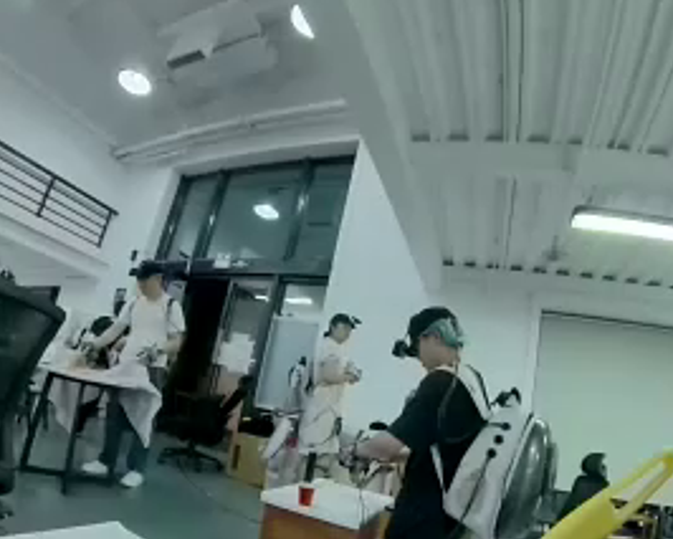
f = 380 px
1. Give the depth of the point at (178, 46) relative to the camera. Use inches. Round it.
187 in
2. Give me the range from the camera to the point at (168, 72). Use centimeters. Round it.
537 cm
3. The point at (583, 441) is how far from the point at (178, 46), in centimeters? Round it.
672 cm
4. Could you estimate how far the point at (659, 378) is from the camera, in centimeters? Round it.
324 cm
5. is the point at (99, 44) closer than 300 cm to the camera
nope
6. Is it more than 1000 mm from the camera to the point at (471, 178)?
yep
